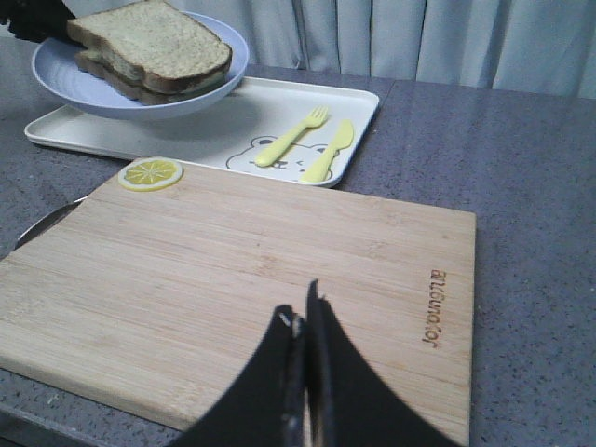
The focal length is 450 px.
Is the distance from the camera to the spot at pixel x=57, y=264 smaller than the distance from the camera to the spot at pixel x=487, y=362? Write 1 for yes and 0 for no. 0
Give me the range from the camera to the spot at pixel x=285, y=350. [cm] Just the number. 8.9
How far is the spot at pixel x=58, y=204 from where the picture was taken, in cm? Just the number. 42.5
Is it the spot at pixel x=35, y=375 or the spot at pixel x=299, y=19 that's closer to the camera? spot at pixel x=35, y=375
